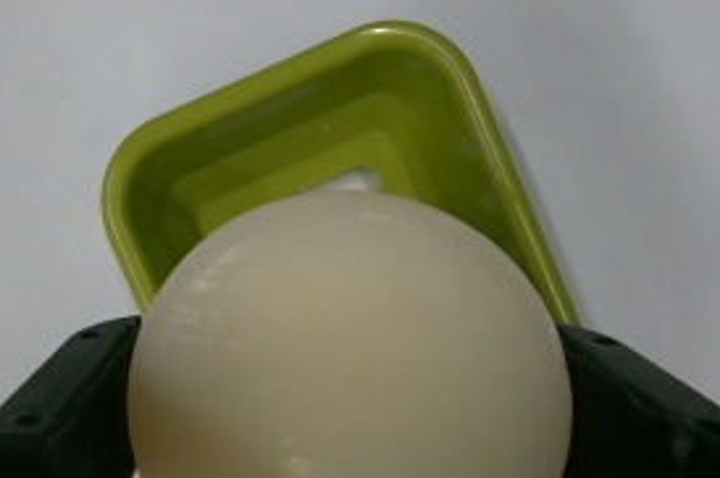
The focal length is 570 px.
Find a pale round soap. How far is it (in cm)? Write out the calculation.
Location: (348, 395)
Edges: (130, 408), (568, 408)
Size in the image = 568 - 130 = 438 px
True size ≈ 6.2 cm
Distance from the camera = focal length * true size / size in the image = 570 * 6.2 / 438 = 8.1 cm
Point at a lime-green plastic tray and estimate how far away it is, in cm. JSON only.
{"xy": [369, 108], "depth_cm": 15.0}
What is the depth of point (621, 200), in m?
0.160
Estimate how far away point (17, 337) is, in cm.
17.0
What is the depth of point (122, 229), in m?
0.132
